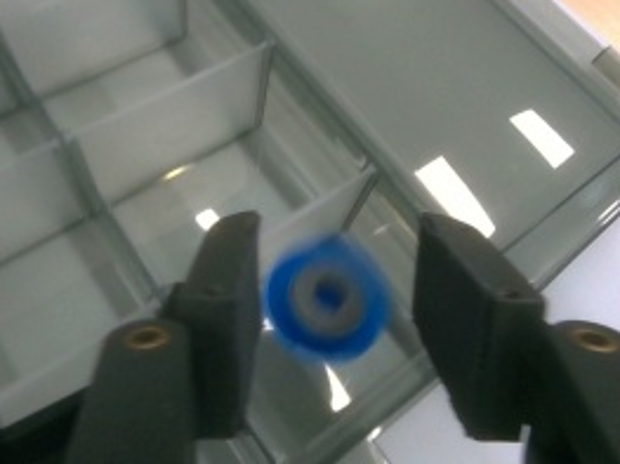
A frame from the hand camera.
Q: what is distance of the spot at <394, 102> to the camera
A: 19.4 centimeters
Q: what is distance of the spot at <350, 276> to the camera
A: 9.3 centimeters
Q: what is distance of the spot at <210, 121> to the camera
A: 15.4 centimeters
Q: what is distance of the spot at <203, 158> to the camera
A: 17.0 centimeters
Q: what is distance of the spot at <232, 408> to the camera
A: 6.7 centimeters
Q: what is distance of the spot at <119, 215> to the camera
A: 15.6 centimeters
